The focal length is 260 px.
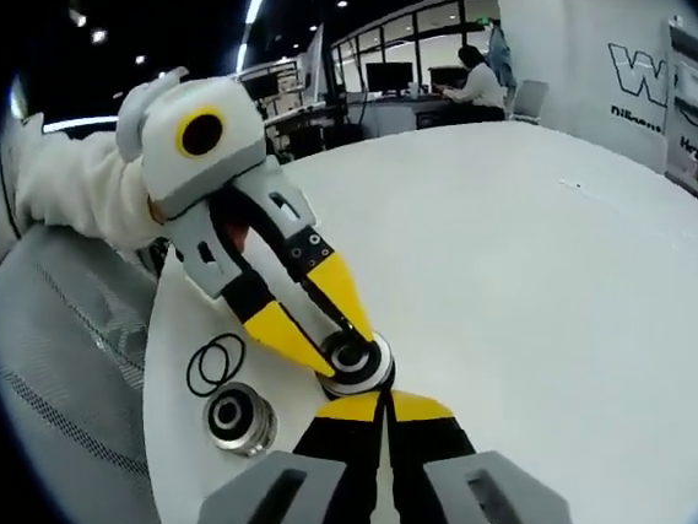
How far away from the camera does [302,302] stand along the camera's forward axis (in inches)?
7.65

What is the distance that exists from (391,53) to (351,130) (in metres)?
2.805

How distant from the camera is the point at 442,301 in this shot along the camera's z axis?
167mm

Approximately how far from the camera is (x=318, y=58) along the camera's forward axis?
22.23 inches

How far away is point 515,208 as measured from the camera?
24.5 cm

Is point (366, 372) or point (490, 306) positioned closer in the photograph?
point (366, 372)

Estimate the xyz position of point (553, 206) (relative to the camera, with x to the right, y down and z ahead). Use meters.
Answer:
(0.243, -0.070, 0.236)

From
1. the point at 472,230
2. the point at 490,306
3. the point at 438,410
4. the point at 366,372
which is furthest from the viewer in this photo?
the point at 472,230

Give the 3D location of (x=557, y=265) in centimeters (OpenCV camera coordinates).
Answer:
(17.2, 0.2, 16.5)

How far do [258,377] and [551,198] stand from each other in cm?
36.8

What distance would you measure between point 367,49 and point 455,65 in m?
2.480

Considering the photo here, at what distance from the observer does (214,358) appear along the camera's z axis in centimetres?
16.5

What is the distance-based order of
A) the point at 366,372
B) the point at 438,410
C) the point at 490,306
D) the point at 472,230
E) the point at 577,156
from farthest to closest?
the point at 577,156, the point at 472,230, the point at 490,306, the point at 366,372, the point at 438,410

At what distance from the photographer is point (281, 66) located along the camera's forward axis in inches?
173.97

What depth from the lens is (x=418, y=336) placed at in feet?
0.490

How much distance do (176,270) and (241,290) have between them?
0.238m

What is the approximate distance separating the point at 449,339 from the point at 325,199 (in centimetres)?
25.5

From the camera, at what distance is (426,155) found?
43.6 cm

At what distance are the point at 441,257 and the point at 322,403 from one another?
14.4cm

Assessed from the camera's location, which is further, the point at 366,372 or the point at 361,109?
the point at 361,109

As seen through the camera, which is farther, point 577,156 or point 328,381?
point 577,156

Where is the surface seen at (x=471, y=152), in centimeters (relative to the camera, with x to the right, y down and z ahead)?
(22.7, -21.1, 42.3)

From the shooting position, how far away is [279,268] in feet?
0.775
